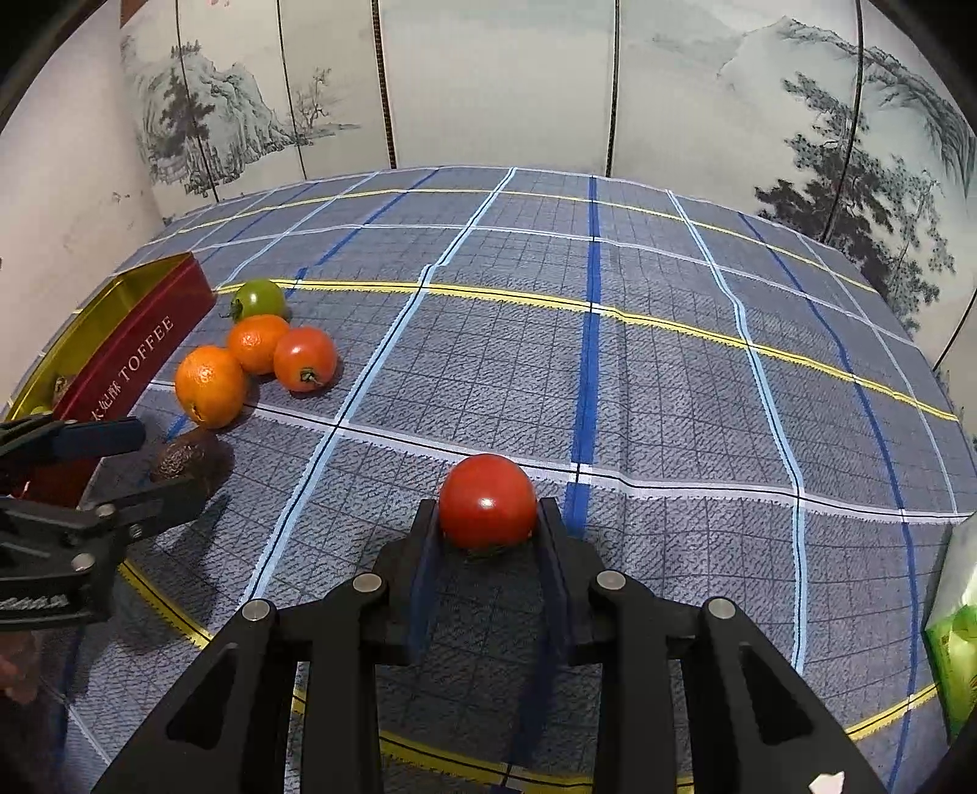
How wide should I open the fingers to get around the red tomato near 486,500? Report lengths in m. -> 0.029 m
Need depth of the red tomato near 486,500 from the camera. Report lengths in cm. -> 10.3 cm
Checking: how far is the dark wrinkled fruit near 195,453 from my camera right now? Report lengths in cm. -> 12.1 cm
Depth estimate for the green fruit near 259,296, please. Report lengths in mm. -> 186 mm
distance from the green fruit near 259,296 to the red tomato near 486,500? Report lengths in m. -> 0.183 m
